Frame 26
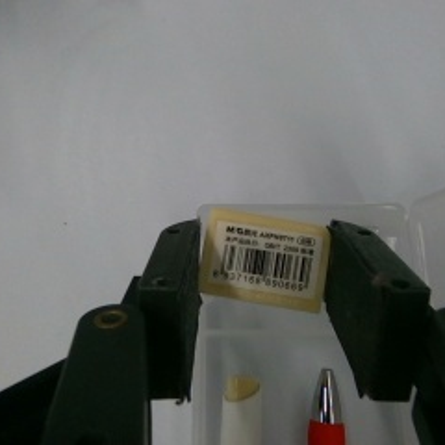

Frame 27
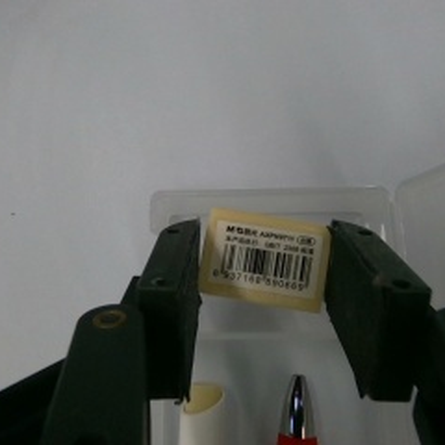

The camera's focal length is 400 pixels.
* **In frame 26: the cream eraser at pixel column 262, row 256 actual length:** 2.7 cm.
